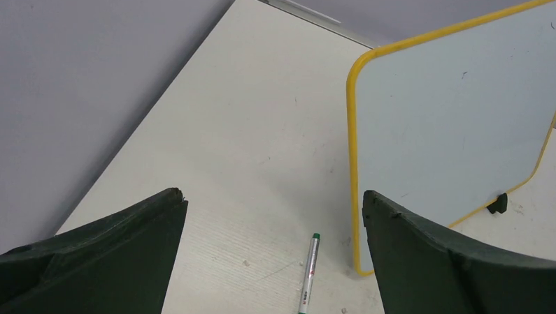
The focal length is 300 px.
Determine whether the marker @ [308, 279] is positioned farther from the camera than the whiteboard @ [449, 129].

Yes.

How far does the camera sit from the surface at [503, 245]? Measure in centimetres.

44.3 centimetres.

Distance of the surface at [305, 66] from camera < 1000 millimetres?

Yes.

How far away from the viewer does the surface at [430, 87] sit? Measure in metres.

0.279 metres.

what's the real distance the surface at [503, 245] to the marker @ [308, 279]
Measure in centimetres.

30.7 centimetres.

